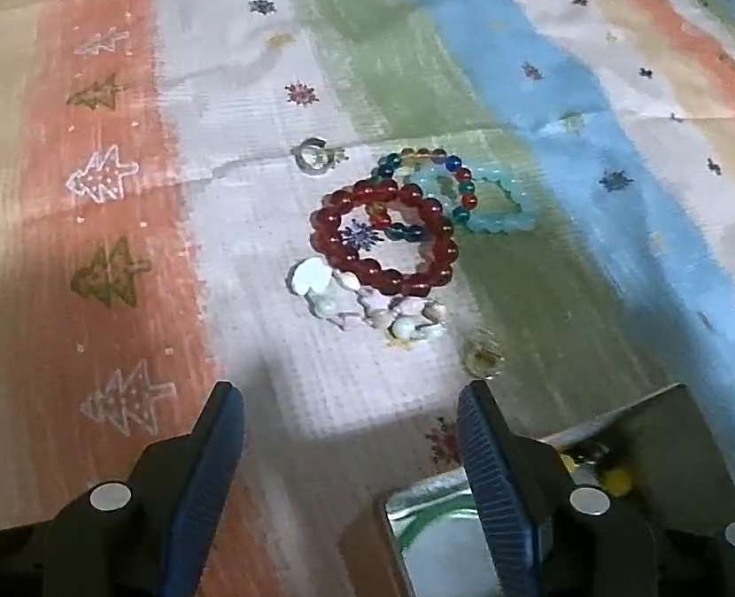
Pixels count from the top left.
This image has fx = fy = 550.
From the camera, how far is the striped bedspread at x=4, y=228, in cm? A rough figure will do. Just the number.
25
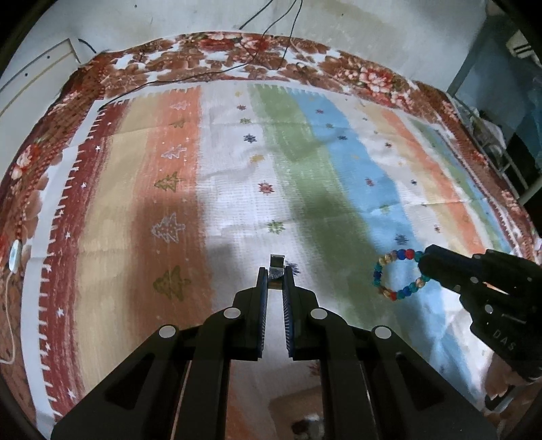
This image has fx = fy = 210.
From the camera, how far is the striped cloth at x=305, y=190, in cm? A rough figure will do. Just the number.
30
